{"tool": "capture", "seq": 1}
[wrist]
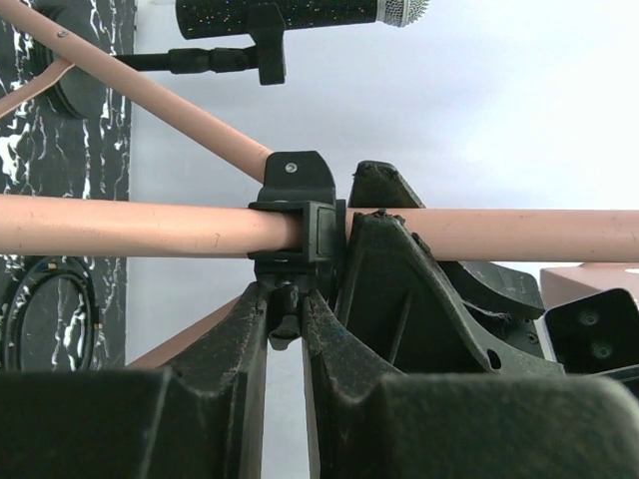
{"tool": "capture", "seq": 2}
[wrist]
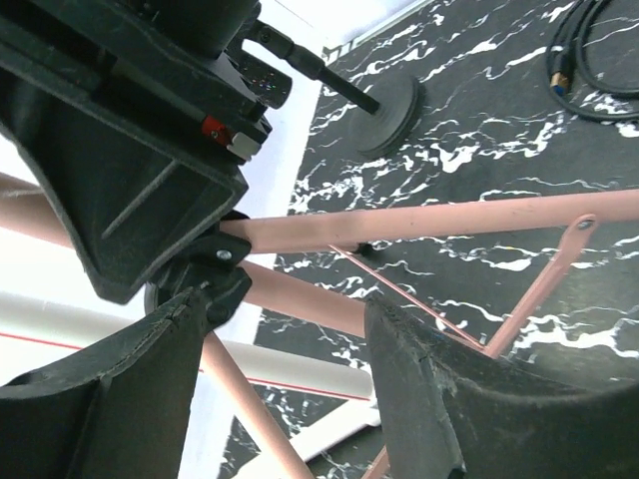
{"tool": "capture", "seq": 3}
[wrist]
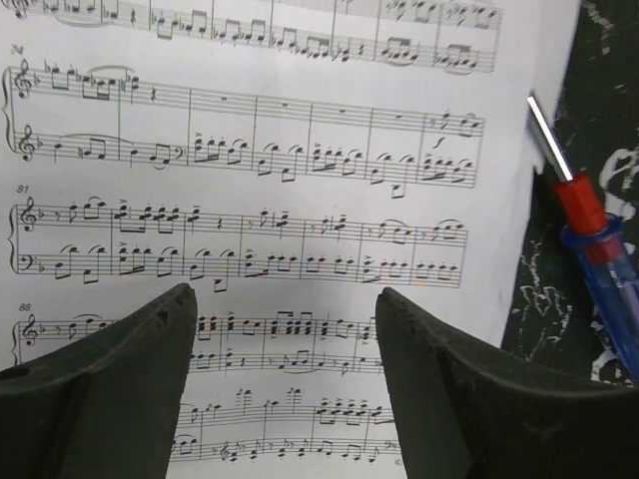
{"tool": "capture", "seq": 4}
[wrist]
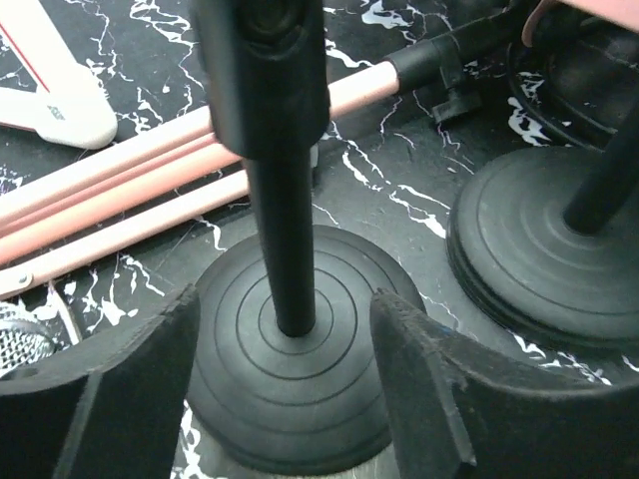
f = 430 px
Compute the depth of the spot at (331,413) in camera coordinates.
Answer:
roughly 6.4in
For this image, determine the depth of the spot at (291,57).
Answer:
roughly 2.7in
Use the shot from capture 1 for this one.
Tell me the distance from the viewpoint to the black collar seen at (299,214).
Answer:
roughly 5.2in
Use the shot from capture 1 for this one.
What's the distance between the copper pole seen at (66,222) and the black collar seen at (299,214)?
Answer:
roughly 2.5in
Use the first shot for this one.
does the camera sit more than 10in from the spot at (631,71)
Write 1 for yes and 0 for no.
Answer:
1
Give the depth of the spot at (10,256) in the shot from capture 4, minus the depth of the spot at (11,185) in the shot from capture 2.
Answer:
2.9in
